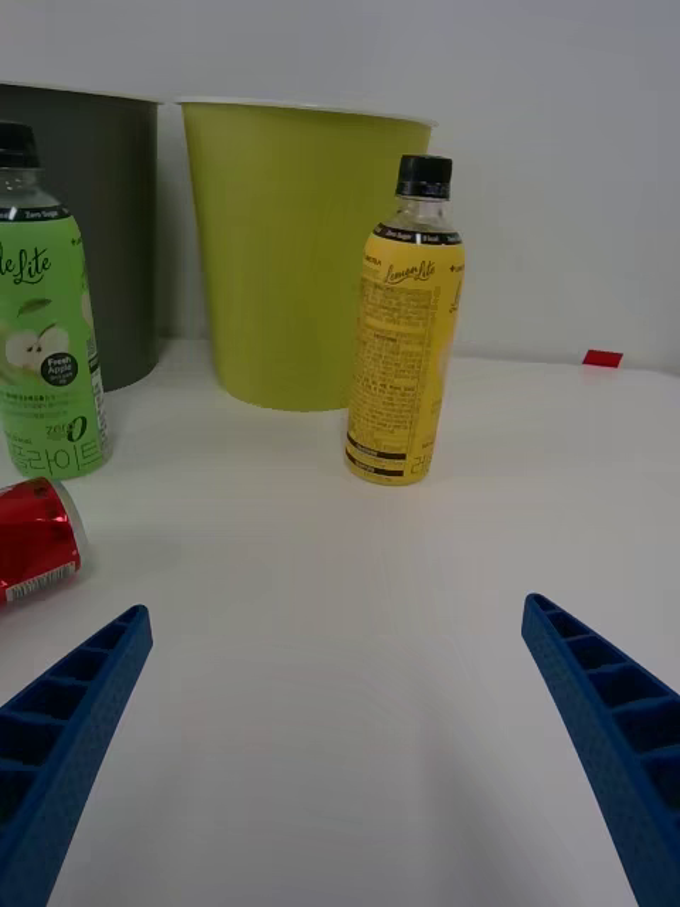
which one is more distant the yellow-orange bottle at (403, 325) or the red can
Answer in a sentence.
In terms of distance to the camera, between the yellow-orange bottle at (403, 325) and the red can the larger belongs to the yellow-orange bottle.
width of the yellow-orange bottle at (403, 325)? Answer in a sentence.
To grasp the yellow-orange bottle at (403, 325), the gripper must open about 61 mm.
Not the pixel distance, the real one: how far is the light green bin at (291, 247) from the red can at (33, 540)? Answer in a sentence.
The light green bin and the red can sit about 268 mm from each other.
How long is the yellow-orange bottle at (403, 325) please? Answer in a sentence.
Judging from the image, the yellow-orange bottle at (403, 325) is about 203 mm long.
